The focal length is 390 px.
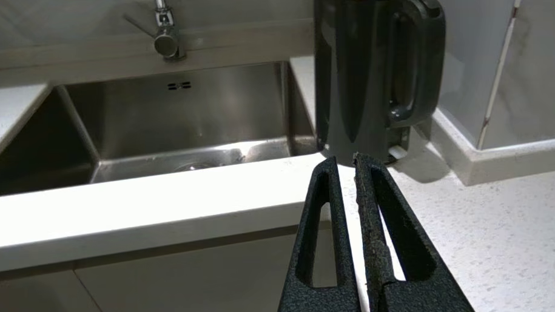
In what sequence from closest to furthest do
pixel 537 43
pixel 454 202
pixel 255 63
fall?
pixel 537 43 → pixel 454 202 → pixel 255 63

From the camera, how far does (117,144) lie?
3.174 ft

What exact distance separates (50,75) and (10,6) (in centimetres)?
15.3

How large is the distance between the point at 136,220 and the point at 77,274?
13.1cm

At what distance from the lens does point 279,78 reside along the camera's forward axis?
908 millimetres

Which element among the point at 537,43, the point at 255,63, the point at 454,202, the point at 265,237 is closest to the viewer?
the point at 537,43

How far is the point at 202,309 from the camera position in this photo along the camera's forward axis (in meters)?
0.606

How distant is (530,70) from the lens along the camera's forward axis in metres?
0.410

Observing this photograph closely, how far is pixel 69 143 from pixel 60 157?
5.0 cm

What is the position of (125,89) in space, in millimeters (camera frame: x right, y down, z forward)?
(-327, -143, 901)

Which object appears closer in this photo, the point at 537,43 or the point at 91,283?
the point at 537,43

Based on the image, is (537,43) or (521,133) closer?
(537,43)

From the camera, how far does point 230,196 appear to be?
0.505 meters

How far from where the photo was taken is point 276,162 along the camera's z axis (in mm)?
554

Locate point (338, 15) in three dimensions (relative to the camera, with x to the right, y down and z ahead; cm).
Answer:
(6.7, -15.1, 42.6)

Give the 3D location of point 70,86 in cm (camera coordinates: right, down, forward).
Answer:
(-43.2, -14.3, 88.1)

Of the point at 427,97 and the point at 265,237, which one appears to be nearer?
the point at 427,97

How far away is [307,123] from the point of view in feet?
2.273

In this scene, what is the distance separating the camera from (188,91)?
0.914 meters

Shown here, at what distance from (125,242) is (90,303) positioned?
0.507 ft

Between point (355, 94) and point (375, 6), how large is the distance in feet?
0.333

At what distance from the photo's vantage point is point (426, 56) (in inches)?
15.42

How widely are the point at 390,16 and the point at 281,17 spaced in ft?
1.837
